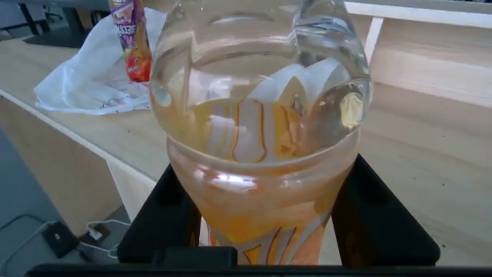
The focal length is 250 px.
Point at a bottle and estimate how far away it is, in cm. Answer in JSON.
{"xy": [137, 60], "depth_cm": 56.4}
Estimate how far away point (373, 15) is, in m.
0.445
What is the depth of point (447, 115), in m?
0.468
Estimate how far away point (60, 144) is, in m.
1.099
